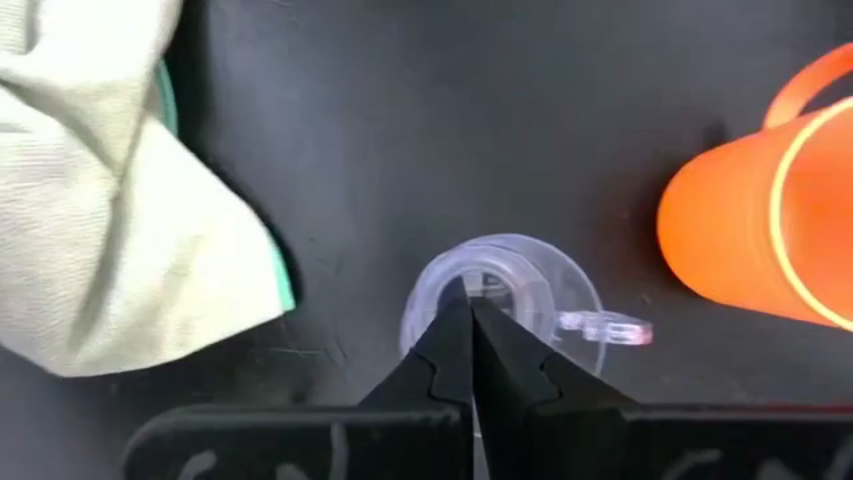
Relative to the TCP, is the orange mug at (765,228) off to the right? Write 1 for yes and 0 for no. 1
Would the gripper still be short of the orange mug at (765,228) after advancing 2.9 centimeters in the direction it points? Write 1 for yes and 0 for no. 1
